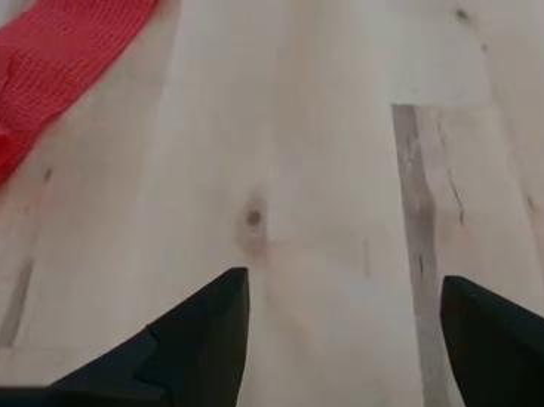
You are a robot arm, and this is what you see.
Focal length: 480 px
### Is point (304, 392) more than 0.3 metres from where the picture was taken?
no

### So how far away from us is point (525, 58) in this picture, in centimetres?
Approximately 20.2 centimetres.

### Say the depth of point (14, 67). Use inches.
Maybe 7.4 inches.

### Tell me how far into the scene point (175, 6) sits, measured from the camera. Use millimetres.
Around 219 millimetres.

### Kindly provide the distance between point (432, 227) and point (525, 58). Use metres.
approx 0.101 metres

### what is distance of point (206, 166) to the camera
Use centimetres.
Somewhere near 17.2 centimetres.

